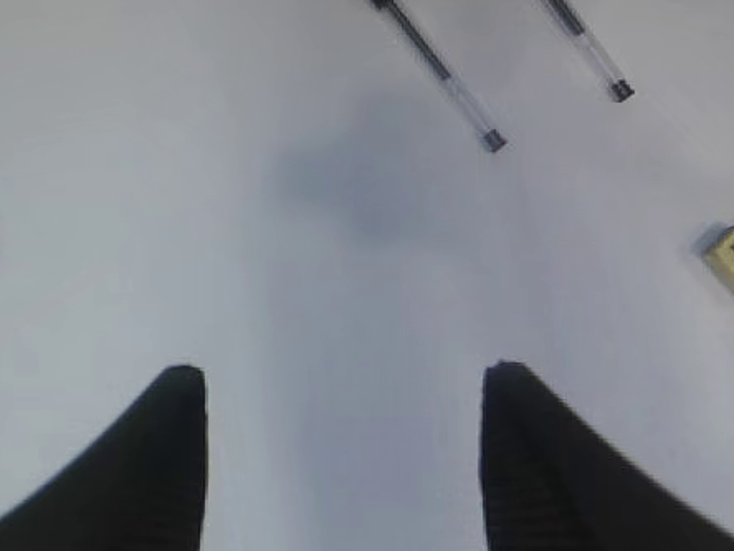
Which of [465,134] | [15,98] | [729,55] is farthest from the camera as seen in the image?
[729,55]

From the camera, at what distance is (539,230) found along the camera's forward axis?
36.6cm

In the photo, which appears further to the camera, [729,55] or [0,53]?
[729,55]

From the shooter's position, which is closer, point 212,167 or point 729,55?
point 212,167

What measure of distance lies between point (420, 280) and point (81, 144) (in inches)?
5.99

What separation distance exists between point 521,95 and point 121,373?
21.3 centimetres

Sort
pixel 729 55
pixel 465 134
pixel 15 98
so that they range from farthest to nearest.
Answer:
pixel 729 55 → pixel 465 134 → pixel 15 98

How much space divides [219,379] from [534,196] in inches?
6.31

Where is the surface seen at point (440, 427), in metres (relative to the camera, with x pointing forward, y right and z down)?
(0.345, 0.030, 0.062)

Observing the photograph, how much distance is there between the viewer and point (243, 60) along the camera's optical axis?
34.5 cm

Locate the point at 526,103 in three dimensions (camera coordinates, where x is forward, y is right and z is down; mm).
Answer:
(373, 73, -79)

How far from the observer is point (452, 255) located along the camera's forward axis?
35.5cm

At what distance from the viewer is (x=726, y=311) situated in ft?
1.252

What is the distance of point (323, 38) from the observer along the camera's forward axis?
354 mm

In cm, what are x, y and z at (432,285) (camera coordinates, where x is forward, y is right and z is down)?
(35.2, 2.8, 0.4)

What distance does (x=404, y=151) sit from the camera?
0.356 m

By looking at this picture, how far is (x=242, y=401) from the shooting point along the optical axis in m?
0.328

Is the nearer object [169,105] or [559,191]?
[169,105]

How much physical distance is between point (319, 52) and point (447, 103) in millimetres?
62

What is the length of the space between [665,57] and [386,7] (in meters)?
0.138

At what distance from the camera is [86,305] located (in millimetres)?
319

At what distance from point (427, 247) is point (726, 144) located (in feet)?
0.518

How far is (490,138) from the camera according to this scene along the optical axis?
362 millimetres
